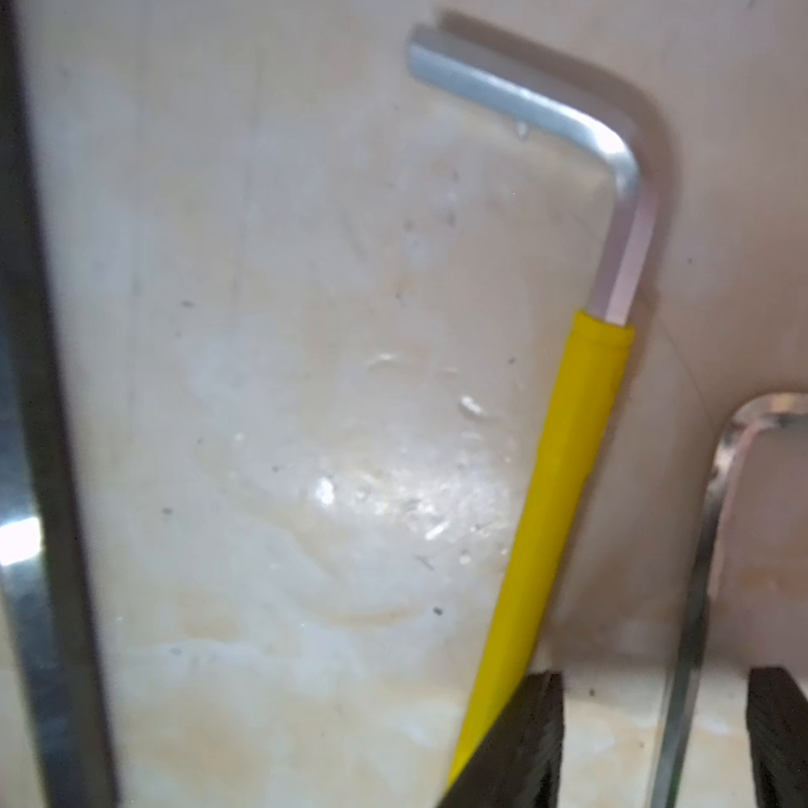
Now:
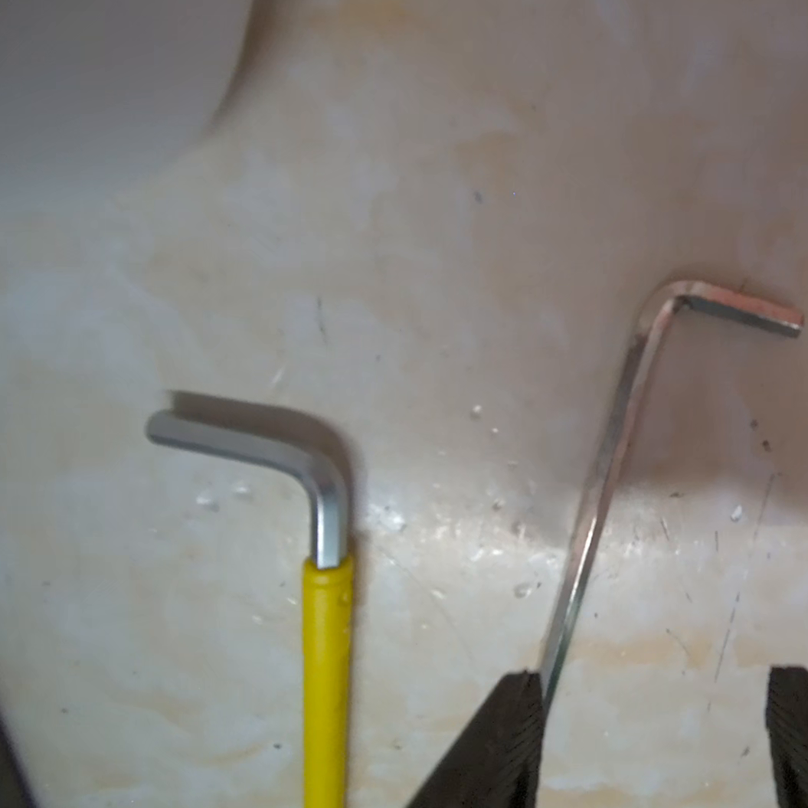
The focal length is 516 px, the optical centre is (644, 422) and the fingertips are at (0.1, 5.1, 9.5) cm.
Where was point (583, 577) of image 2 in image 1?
out of view
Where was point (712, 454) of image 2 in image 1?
out of view
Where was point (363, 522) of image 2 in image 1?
[657, 275]
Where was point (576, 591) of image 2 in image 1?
out of view
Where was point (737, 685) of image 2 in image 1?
out of view
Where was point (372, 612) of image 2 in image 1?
[626, 425]
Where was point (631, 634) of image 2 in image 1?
out of view
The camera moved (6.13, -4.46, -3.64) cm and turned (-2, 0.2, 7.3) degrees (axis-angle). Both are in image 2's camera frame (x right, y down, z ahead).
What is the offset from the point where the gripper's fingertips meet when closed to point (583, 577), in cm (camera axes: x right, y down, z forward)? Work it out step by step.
Same point in image 1: out of view, so can't triangulate
Depth ≈ 12.4 cm
Right of the camera ≈ -1.5 cm
Down from the camera ≈ 3.5 cm
Offset = (right, down, depth) − fingertips = (-1.5, 3.5, 12.4) − (0.1, 5.1, 9.5) = (-1.6, -1.6, 2.9) cm
Between the fingers? no
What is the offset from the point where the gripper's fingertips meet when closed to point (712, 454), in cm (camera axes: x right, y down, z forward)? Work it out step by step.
Same point in image 1: out of view, so can't triangulate
Depth ≈ 11.7 cm
Right of the camera = (x − centre x) × depth ÷ focal length = (712 − 644) × 11.7 ÷ 516 = 1.5 cm
Down from the camera = (y − centre y) × depth ÷ focal length = (454 − 422) × 11.7 ÷ 516 = 0.7 cm
Offset = (right, down, depth) − fingertips = (1.5, 0.7, 11.7) − (0.1, 5.1, 9.5) = (1.4, -4.4, 2.2) cm
Between the fingers? no
